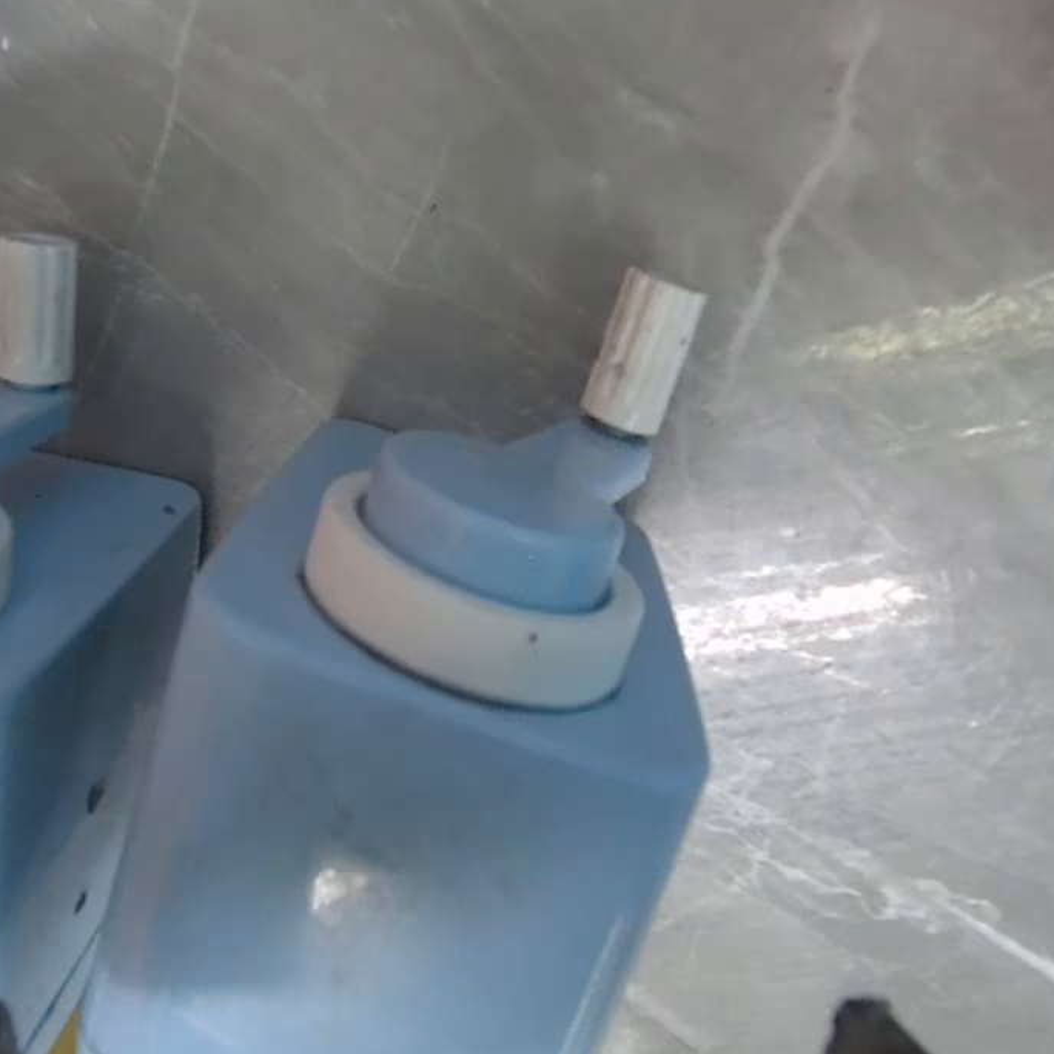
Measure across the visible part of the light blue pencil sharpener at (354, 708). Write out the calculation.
Actual size ≈ 5.0 cm
Opposite edges: (177, 645), (685, 826)
Size in the image = √((685 - 177)² + (826 - 645)²) = 539 px
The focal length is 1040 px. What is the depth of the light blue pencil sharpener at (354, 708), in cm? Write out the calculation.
Depth = focal length × actual size / size in the image = 1040 × 5.0 / 539 = 9.6 cm
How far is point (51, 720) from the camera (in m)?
0.118
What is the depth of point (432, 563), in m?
0.097
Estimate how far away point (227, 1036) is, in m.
0.104
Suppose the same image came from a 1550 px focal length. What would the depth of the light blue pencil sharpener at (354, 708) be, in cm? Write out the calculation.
Depth = focal length × actual size / size in the image = 1550 × 5.0 / 539 = 14.4 cm
